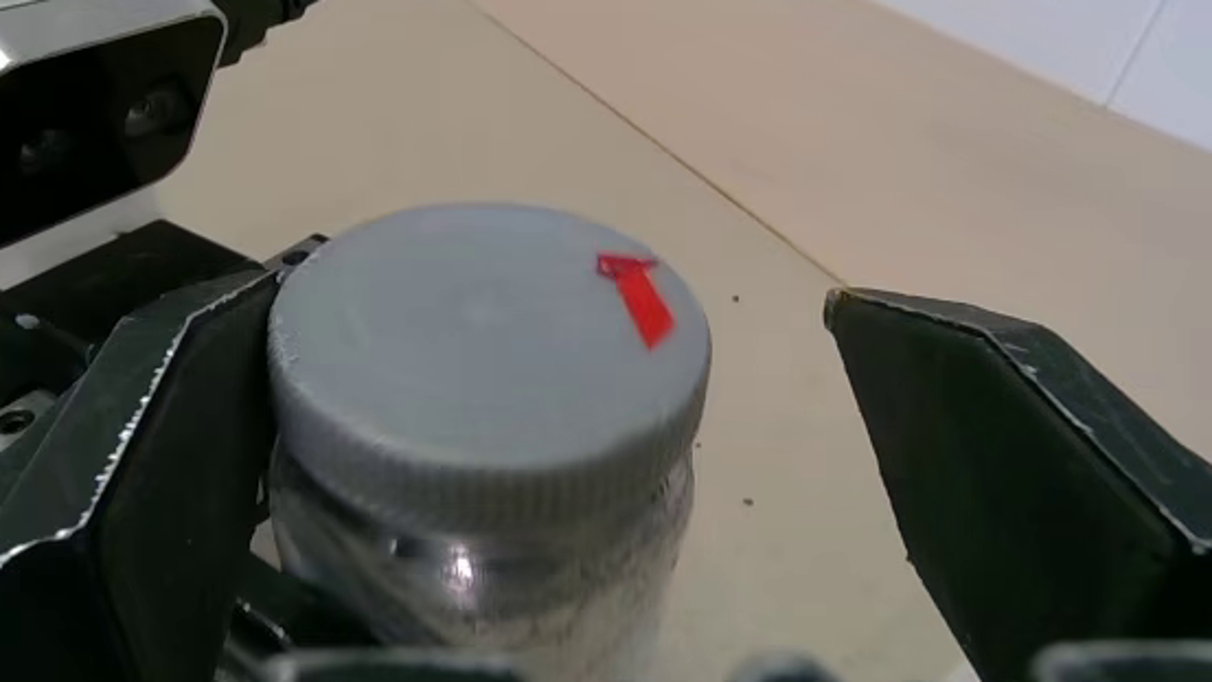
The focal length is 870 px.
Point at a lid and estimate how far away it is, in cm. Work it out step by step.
Location: (489, 336)
Edges: (270, 368), (706, 368)
Size in pixels = 706 - 270 = 436 px
True size ≈ 4.4 cm
Depth = focal length · true size / size in pixels = 870 · 4.4 / 436 = 8.8 cm
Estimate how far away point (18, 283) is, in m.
0.148
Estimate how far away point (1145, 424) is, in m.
0.065
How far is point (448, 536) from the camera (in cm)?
7.6
